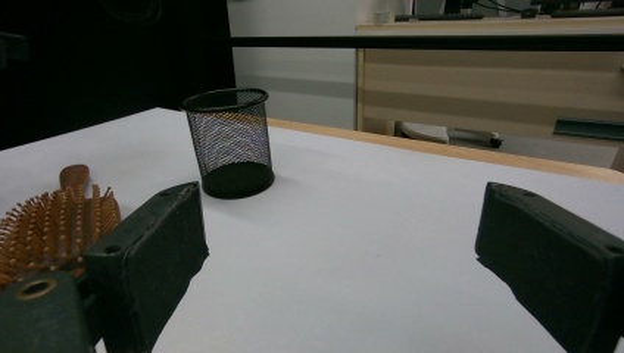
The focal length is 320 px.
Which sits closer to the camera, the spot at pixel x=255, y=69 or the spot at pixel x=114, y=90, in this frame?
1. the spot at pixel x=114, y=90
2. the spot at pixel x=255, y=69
1

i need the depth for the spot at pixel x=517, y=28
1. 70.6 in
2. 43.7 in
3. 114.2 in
2

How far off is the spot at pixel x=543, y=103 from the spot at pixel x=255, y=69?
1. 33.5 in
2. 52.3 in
2

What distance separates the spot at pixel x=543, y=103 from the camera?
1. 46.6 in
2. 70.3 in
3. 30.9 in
1

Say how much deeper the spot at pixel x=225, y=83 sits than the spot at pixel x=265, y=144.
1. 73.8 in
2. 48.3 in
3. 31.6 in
2

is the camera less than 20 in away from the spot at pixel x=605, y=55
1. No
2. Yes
1

